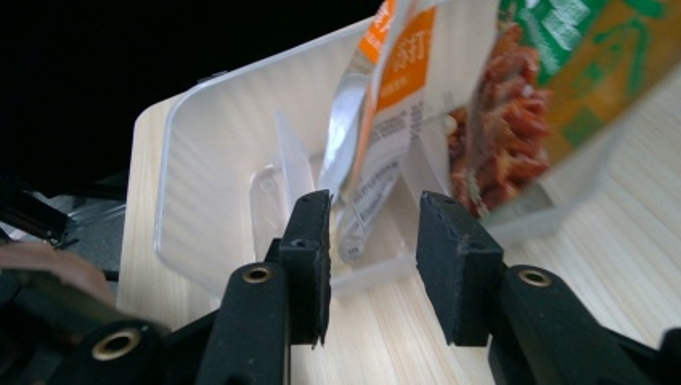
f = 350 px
How far is it from the point at <596, 53> over to the orange bag @ <386, 105>? I need it in mm.

84 mm

Tell me how far it is between the point at <76, 251> and the point at <400, 284>. I need it in mm.

1321 mm

Identify the one closer to the camera: the point at <26, 72> or the orange bag @ <386, 105>.

the orange bag @ <386, 105>

What is the distance between the point at <26, 72> and the point at <492, 188>, measured point to point? I need it in mm.

1002 mm

Straight-line distance, the point at <619, 292> to the point at <416, 273>? I need it in mm.

112 mm

Find the depth of the point at <492, 188>. I need it in mm.

175 mm

The point at <76, 251> or the point at <416, 273>, farther from camera?

the point at <76, 251>

